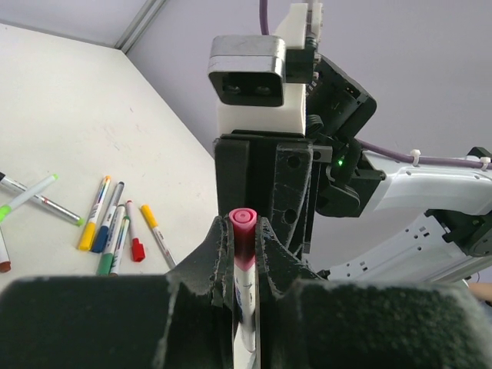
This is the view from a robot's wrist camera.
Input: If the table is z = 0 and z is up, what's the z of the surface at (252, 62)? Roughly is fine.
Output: 32 centimeters.
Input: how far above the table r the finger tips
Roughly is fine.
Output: 27 centimeters.
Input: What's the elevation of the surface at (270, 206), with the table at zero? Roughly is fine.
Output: 27 centimeters.
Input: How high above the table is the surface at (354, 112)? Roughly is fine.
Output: 34 centimeters.
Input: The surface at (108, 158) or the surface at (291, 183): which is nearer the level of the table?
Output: The surface at (108, 158).
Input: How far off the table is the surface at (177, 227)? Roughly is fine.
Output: 0 centimeters.
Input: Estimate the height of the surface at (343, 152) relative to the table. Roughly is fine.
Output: 31 centimeters.
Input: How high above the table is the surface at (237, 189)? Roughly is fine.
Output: 26 centimeters.
